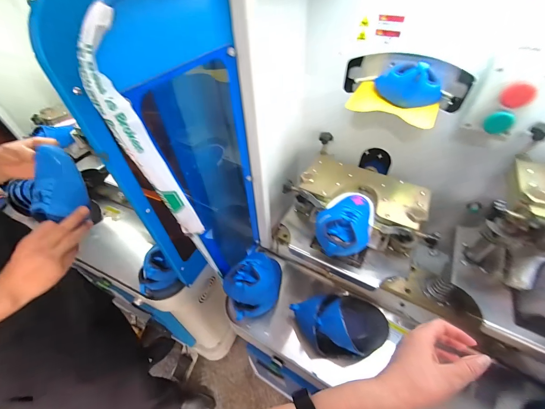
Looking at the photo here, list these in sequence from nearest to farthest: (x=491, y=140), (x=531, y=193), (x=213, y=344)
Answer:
(x=531, y=193) → (x=491, y=140) → (x=213, y=344)

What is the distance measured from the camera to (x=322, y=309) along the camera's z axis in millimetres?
554

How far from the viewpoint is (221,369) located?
1220 mm

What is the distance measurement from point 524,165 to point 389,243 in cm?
27.6

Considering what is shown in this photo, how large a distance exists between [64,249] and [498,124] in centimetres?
78.1

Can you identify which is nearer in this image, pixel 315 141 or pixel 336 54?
pixel 336 54

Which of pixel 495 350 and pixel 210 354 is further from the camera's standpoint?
pixel 210 354

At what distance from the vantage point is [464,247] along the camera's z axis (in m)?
0.53

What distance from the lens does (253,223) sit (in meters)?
0.66

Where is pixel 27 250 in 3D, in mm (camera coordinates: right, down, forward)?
(-417, 78, 421)

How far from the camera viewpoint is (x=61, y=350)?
0.58 meters

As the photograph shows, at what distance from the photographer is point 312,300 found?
23.26 inches

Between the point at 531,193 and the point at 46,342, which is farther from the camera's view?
the point at 46,342

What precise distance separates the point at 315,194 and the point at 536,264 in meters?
0.42

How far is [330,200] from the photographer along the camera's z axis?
0.58 meters

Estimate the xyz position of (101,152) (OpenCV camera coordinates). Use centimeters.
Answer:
(-25.1, -7.7, 36.4)

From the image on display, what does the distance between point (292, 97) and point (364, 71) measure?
0.18m

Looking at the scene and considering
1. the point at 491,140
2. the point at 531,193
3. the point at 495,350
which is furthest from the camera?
the point at 495,350

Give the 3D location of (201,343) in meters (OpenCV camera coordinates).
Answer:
(-0.308, 0.604, 1.075)

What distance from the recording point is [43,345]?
1.774ft

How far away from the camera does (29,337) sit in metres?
0.52

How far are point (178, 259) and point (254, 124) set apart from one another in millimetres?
389

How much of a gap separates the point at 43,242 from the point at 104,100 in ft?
1.20
